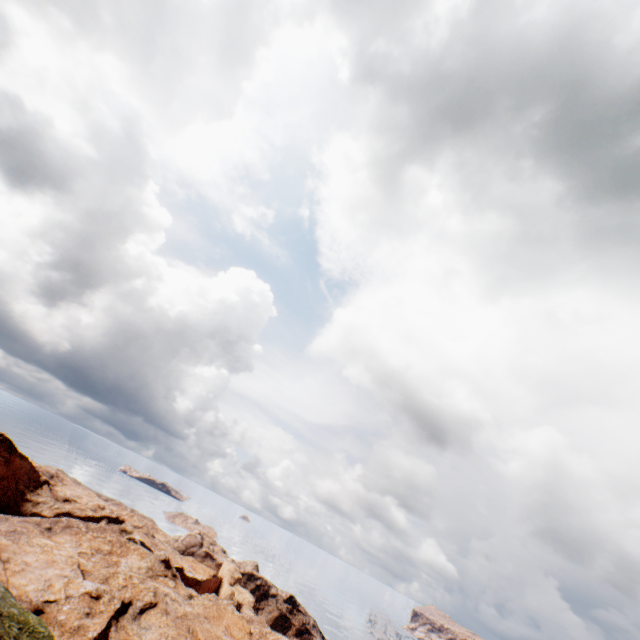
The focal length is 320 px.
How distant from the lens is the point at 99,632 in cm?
3130

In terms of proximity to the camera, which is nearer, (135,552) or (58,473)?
(135,552)

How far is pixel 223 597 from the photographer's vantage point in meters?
69.8

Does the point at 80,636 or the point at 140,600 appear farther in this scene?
the point at 140,600

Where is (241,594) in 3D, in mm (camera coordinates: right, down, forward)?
(-18199, 63639, 74188)

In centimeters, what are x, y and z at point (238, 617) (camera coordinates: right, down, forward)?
(-1216, 4439, 4775)

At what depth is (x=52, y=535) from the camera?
45.9 m

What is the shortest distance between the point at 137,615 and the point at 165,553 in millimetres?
21752

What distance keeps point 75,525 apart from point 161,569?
15596 mm

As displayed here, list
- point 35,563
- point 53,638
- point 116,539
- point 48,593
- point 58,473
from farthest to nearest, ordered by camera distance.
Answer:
point 58,473 > point 116,539 > point 35,563 > point 48,593 > point 53,638

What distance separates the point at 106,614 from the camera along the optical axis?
33500 mm

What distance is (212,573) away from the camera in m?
72.0

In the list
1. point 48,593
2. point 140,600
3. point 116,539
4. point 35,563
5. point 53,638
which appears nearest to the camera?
point 53,638

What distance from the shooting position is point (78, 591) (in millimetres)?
34344

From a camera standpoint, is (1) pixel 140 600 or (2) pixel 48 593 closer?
(2) pixel 48 593

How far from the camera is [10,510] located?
5244cm

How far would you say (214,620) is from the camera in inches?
1752

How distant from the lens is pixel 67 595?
33656 millimetres

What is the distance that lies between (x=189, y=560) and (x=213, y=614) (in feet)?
113

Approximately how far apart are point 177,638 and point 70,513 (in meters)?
43.1

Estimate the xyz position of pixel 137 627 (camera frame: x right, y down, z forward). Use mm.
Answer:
(-20300, 34203, 35594)

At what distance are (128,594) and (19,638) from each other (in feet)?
46.3

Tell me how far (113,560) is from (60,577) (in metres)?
16.8
